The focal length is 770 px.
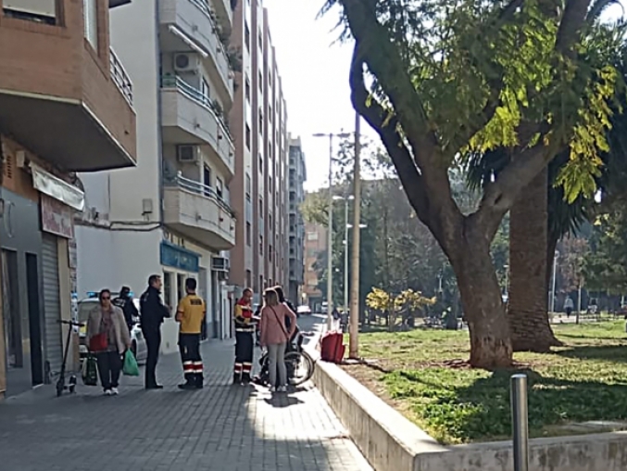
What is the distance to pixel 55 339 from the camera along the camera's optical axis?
1385 cm

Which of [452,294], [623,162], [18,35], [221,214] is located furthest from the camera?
[452,294]

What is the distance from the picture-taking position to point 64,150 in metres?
12.8

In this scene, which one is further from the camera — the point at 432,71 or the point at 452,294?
the point at 452,294

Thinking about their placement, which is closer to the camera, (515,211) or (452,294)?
(515,211)

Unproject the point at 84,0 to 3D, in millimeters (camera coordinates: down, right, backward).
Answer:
(-3409, -3321, -11203)

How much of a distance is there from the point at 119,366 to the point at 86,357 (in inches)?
20.6

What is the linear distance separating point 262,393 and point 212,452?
450 centimetres

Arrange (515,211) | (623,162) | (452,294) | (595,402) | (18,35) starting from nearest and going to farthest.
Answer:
1. (595,402)
2. (18,35)
3. (515,211)
4. (623,162)
5. (452,294)

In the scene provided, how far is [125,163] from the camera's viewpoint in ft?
47.8

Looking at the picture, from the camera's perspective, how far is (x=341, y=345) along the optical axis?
1338cm

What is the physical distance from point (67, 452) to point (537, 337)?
10071mm

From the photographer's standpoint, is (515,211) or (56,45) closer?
(56,45)

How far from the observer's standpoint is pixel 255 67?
45981 mm

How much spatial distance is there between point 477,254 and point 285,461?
4649 mm

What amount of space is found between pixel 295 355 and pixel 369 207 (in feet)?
139

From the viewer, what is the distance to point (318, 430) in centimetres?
863

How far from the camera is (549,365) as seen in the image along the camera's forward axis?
36.8 ft

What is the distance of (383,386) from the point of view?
30.4ft

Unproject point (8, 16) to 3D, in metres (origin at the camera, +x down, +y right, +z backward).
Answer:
(-2.64, -3.68, -9.32)

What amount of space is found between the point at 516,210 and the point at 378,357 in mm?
4166

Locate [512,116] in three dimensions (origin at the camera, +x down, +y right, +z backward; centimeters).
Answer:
(-163, 273, -1051)

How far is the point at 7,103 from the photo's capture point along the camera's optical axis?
31.7ft
